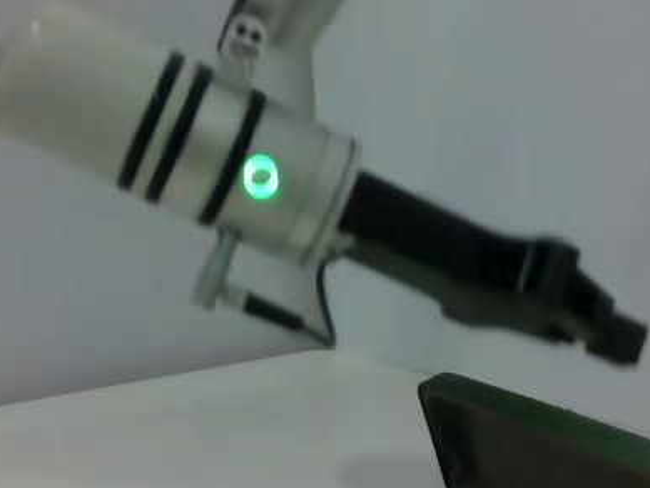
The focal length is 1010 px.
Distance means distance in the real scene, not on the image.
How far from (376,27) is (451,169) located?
130 millimetres

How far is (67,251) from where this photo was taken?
754mm

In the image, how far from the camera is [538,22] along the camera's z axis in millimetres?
638

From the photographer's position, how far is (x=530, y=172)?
0.653m

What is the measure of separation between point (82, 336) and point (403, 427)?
291 mm

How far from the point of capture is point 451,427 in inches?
16.03

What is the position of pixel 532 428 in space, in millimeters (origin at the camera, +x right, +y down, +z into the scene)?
(75, 67, 373)

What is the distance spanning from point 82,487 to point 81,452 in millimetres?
64

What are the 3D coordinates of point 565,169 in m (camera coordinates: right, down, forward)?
(0.146, -0.045, 0.630)

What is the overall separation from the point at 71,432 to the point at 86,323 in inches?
6.07

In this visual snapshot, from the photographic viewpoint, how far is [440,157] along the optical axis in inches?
28.48

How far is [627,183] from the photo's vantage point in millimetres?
593

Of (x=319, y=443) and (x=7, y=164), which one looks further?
(x=7, y=164)

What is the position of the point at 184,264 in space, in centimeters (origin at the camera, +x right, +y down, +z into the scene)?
(-11.3, 1.7, 80.9)

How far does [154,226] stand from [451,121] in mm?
247

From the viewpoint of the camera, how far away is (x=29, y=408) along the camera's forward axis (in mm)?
692

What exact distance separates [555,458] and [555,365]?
0.292m

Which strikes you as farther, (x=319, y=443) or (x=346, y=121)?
(x=346, y=121)

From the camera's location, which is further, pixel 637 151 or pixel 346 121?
pixel 346 121

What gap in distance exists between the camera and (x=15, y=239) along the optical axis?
0.730 meters

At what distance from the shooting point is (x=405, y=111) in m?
0.749
